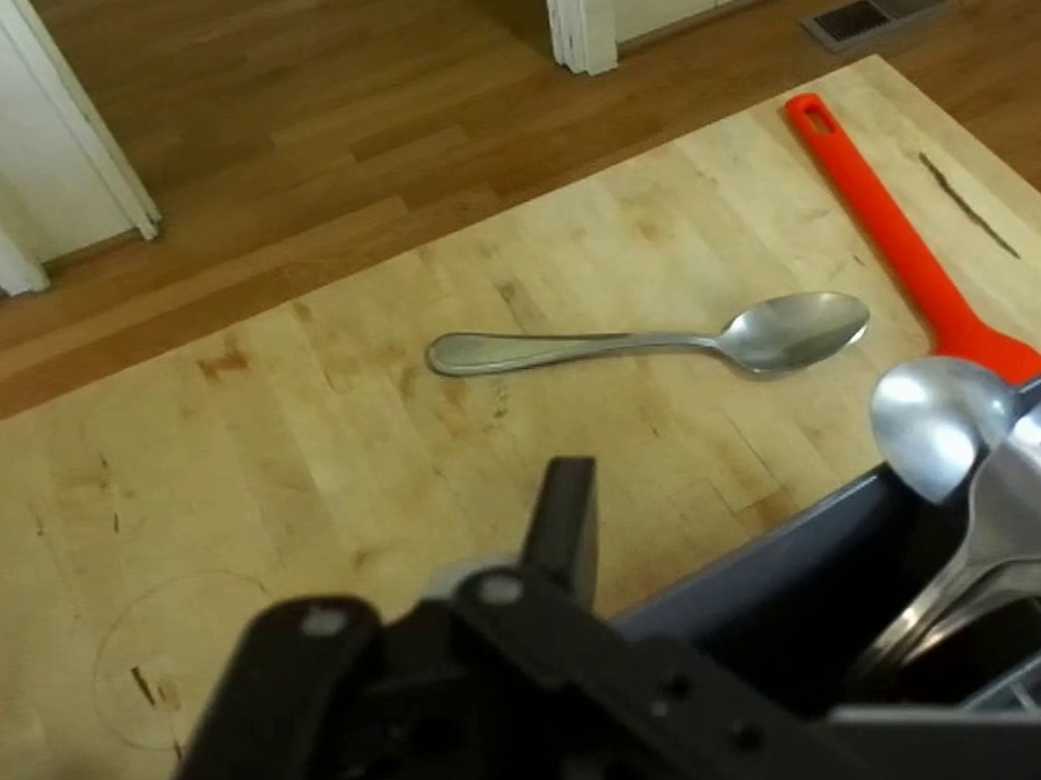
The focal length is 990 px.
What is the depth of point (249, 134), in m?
1.888
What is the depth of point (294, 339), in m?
0.455
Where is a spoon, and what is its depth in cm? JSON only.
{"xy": [791, 329], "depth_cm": 43.6}
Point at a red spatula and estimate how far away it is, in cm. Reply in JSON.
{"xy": [965, 338], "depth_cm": 44.0}
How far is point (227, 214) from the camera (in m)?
1.769
